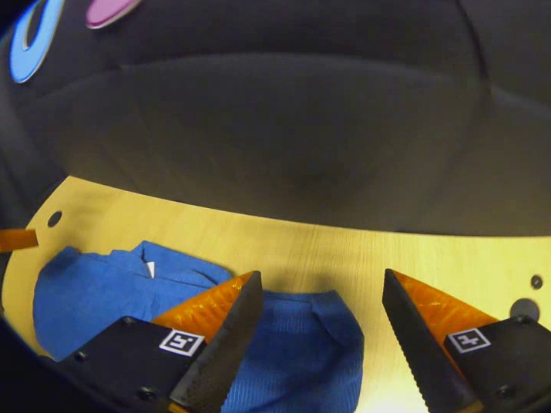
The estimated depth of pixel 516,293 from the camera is 17.8 cm.
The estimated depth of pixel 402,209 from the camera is 26.3 cm.
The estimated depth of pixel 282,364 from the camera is 18.5 cm.
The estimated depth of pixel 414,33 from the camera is 10.7 cm.
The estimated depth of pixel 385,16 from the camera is 10.4 cm.
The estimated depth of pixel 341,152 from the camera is 22.2 cm.
